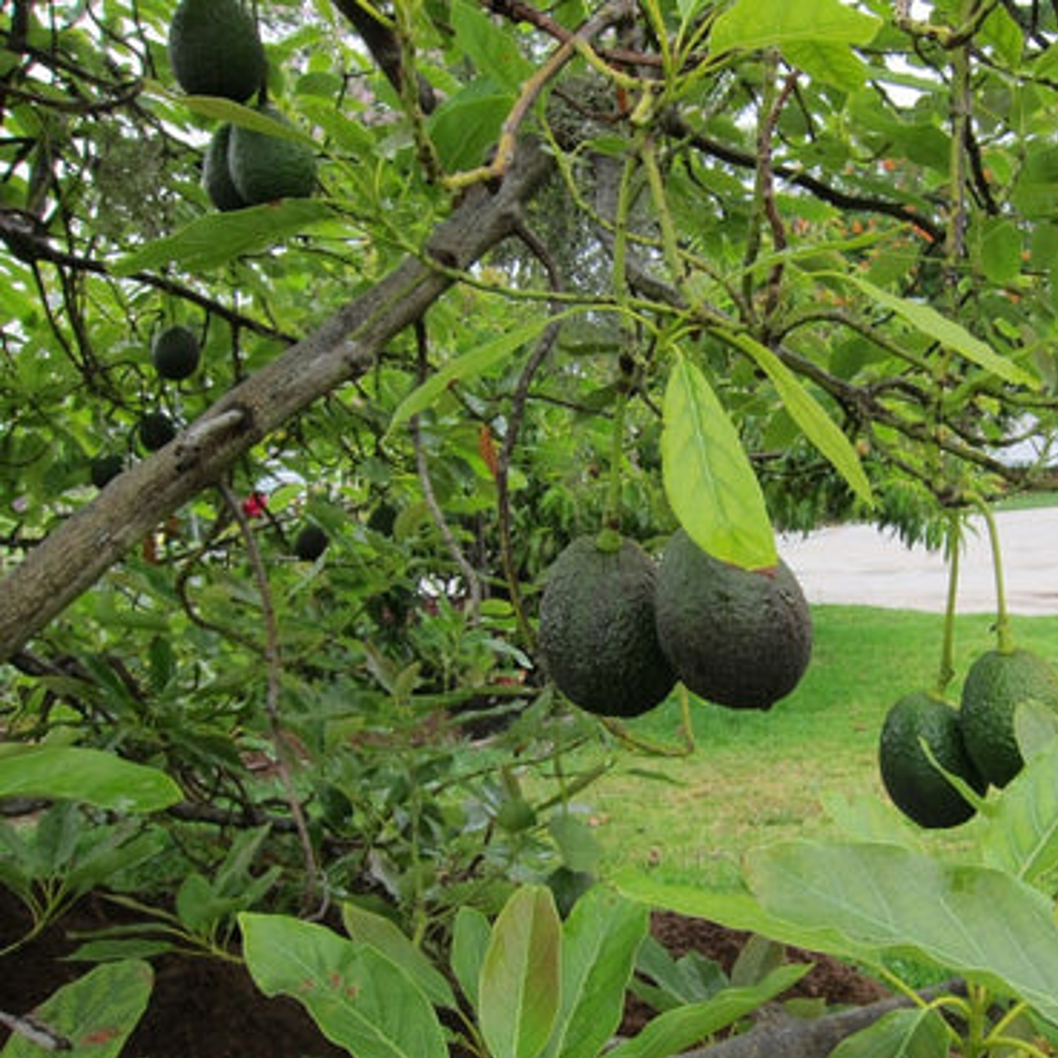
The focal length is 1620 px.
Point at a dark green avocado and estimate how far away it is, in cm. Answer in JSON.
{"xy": [603, 629], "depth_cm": 88.4}
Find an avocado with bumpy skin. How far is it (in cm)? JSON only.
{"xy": [732, 626], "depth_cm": 83.8}
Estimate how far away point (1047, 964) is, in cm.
56.4
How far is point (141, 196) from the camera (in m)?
1.346
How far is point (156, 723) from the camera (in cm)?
127.6
